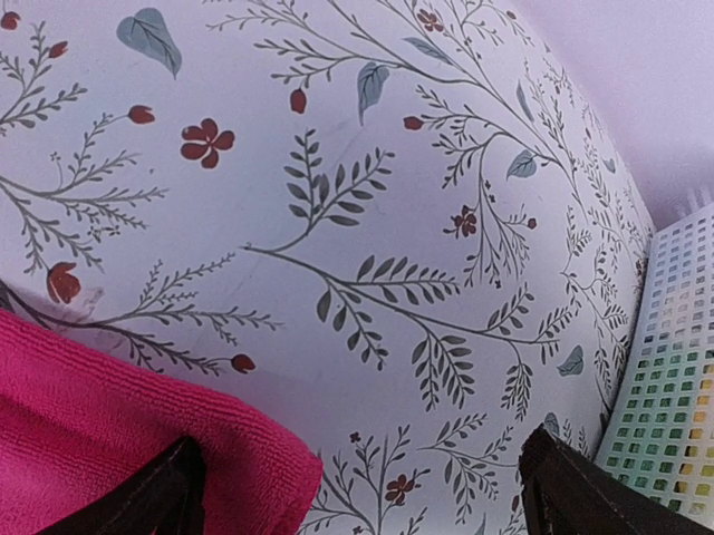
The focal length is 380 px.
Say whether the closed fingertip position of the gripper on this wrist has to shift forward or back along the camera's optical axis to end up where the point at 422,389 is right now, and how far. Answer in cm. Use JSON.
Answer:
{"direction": "forward", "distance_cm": 4.5}

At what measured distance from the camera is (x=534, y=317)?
177 mm

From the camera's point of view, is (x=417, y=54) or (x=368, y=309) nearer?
(x=368, y=309)

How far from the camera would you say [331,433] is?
0.119 metres

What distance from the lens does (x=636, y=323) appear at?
25.3cm

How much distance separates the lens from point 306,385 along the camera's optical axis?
0.117 m

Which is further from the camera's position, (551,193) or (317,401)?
(551,193)

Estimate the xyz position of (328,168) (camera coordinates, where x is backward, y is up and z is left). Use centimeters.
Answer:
(-12.8, 3.3, 1.1)

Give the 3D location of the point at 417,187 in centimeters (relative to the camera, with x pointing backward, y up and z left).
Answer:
(-14.7, 3.0, -2.3)

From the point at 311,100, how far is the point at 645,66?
0.891 feet

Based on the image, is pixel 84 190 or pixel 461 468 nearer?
pixel 84 190

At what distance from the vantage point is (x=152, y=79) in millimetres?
99

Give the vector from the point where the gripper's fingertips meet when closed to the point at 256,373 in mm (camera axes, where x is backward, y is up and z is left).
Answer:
(-16, 19, 32)

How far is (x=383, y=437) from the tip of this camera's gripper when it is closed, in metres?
0.037

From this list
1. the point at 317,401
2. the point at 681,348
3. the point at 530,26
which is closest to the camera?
the point at 317,401

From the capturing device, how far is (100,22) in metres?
0.090

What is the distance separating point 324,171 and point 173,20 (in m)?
0.079

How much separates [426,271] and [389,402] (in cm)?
5.1

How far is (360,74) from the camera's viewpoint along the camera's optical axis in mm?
139

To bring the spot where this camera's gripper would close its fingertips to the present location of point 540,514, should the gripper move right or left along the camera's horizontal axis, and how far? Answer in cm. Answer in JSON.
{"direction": "right", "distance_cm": 4.7}

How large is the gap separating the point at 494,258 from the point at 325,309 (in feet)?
0.282

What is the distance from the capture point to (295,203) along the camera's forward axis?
4.75 inches

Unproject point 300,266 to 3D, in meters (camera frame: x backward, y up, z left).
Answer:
(-0.120, -0.001, 0.019)

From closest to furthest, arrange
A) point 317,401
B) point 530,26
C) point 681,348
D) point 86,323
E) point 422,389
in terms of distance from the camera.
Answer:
point 86,323 → point 317,401 → point 422,389 → point 681,348 → point 530,26

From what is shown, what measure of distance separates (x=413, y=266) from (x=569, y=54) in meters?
0.244

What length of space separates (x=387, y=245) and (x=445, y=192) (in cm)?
3.9

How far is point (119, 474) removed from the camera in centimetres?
8.3
